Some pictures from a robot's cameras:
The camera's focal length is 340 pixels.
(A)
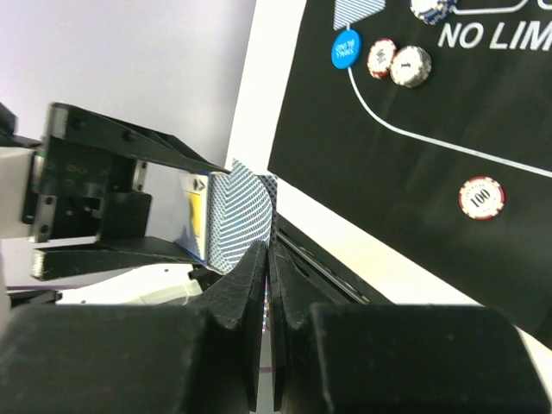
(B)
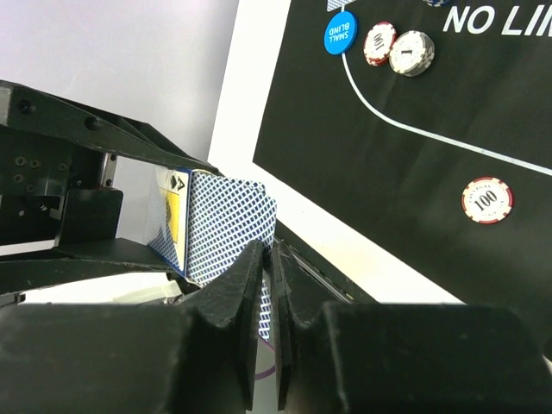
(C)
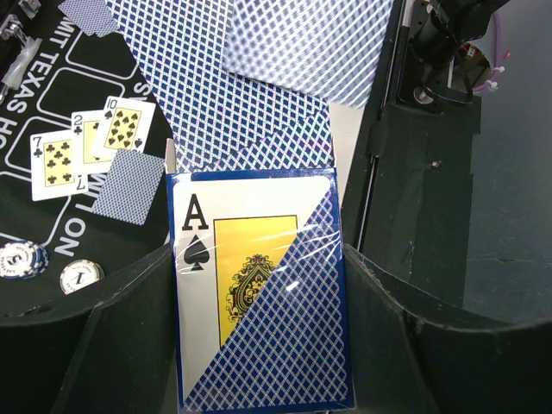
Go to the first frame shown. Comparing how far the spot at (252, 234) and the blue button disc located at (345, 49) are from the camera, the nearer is the spot at (252, 234).
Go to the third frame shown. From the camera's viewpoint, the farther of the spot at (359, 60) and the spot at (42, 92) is the spot at (42, 92).
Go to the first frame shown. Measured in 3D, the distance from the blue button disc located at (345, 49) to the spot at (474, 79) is 19 cm.
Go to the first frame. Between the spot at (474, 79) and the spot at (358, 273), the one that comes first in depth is the spot at (474, 79).
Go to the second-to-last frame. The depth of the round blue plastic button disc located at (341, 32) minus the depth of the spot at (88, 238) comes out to 17 cm.
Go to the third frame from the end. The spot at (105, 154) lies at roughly 25 cm from the camera.
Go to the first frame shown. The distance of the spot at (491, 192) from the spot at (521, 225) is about 4 cm.
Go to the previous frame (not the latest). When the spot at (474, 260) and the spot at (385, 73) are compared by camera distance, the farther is the spot at (385, 73).
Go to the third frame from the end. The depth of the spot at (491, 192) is 31 cm.
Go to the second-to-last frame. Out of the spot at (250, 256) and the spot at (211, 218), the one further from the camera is the spot at (211, 218).
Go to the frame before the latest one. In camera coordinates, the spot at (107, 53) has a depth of 58 cm.
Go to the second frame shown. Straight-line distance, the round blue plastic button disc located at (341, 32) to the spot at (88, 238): 36 cm.
